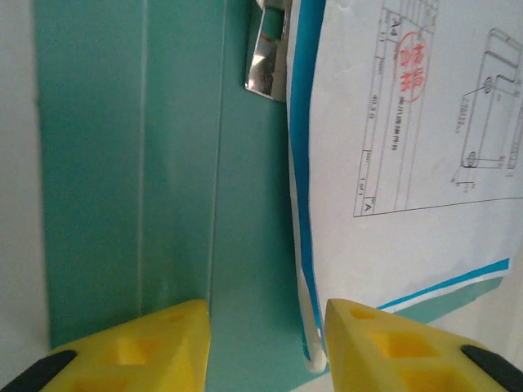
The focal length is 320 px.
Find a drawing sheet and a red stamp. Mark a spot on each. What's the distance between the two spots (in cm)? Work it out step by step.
Drawing sheet: pixel (417, 135), depth: about 13.6 cm
Red stamp: pixel (413, 51), depth: about 12.4 cm
Gap across the image: about 3.1 cm
Depth gap = 13.6 - 12.4 = 1.2 cm
Total distance = sqrt(gap across the image^2 + depth gap^2) = sqrt(3.1^2 + 1.2^2) = 3.3 cm
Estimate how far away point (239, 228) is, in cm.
10.2
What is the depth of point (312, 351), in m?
0.120
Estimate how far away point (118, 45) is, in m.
0.074
